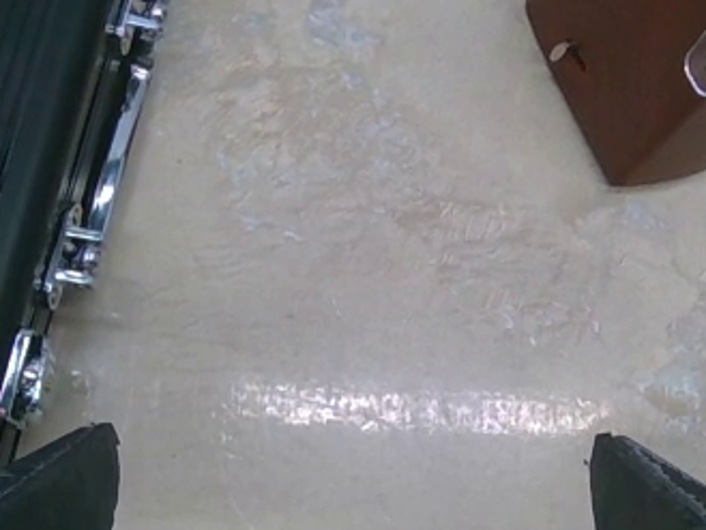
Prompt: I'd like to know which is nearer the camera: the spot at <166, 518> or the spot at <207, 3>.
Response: The spot at <166, 518>

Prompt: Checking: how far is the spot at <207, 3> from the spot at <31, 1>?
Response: 94 mm

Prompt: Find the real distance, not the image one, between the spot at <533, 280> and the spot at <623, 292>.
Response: 43 mm

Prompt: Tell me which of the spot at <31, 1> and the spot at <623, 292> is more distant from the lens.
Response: The spot at <623, 292>

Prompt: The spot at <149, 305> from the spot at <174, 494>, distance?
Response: 70 mm

